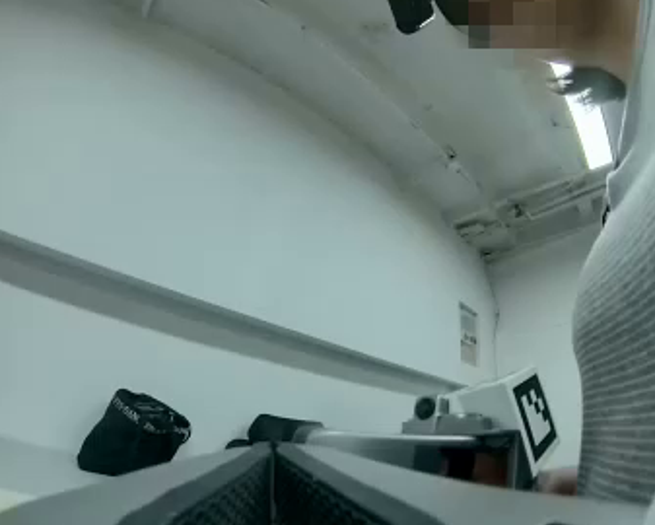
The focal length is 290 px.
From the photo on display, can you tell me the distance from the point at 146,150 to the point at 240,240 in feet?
1.928

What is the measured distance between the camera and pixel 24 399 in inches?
24.51

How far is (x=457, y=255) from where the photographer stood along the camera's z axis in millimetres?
2785

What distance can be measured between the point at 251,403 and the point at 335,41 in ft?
6.815

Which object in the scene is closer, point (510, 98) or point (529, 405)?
point (529, 405)

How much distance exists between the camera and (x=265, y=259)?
134.8 cm

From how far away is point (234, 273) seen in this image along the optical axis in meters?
1.217

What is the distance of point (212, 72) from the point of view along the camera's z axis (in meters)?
1.503

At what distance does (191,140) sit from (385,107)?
4.401 feet

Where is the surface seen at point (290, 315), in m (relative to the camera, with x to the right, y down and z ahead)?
(-0.169, 0.250, 1.346)

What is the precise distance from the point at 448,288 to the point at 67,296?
2.581 metres

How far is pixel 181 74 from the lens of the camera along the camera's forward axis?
4.452 feet

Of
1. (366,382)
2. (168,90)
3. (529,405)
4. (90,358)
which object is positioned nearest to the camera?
(529,405)

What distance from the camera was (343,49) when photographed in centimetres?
164.8

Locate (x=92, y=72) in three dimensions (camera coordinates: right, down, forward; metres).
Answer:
(-1.068, -0.968, 1.021)

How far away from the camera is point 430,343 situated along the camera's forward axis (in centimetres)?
206.9

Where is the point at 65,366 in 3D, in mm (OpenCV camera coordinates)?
(-945, 367, 760)

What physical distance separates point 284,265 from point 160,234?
1.958ft

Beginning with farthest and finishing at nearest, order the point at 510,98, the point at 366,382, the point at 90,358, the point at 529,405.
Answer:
the point at 510,98 → the point at 366,382 → the point at 90,358 → the point at 529,405

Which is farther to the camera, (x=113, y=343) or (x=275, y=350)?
(x=275, y=350)

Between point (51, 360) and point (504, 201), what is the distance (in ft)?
10.607

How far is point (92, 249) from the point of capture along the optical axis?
85.6 cm
